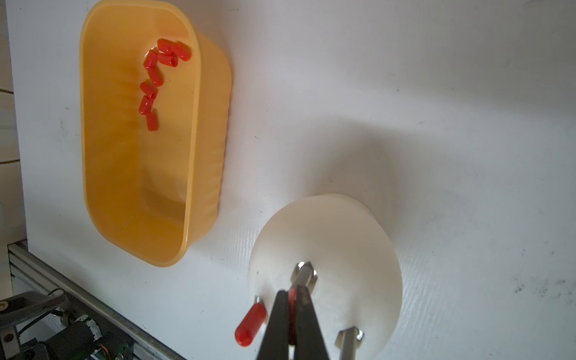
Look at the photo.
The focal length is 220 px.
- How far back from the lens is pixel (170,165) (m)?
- 0.30 m
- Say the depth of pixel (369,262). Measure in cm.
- 13 cm
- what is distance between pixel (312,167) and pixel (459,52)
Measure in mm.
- 150 mm
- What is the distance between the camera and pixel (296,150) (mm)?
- 236 mm
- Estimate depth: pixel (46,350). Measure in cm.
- 37 cm
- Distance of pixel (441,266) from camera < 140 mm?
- nope
